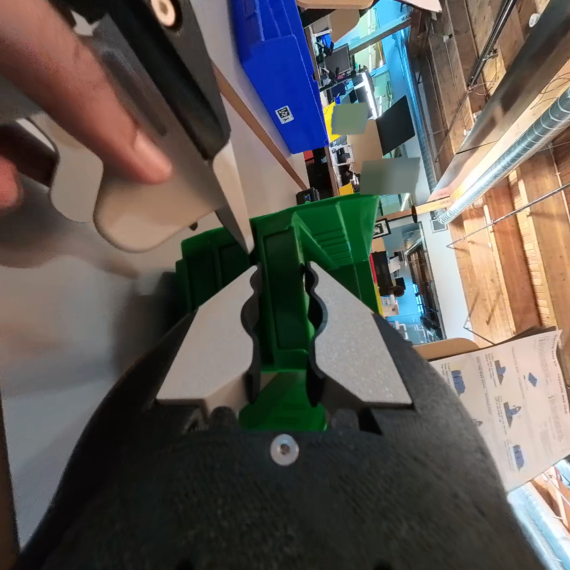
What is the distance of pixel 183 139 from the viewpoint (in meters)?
0.09

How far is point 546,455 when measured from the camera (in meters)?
0.52

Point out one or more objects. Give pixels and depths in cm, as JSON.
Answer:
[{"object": "outermost green bin", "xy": [283, 308], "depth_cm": 14.1}, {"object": "blue bin", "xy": [278, 77], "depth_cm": 44.7}, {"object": "printed sheet", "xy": [508, 401], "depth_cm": 50.3}]

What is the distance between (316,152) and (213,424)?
7.299ft

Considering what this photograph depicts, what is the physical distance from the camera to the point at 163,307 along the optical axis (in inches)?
7.49

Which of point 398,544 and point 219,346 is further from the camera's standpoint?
point 219,346

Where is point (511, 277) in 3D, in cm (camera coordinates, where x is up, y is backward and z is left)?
(13.7, -451.8, -428.8)

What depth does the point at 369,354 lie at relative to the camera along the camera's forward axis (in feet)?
0.25

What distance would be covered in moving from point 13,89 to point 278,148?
1.804 feet

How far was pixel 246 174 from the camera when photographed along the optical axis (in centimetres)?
37.7

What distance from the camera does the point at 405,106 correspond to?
158.1 cm

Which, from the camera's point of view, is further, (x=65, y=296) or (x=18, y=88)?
(x=65, y=296)

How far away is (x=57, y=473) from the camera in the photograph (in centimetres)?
11.7

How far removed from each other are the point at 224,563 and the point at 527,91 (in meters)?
4.20

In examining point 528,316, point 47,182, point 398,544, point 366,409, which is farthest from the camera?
point 528,316

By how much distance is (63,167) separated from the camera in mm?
107

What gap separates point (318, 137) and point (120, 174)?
2.078 feet

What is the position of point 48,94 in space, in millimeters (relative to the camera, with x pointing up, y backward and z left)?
(47, -59, 58)
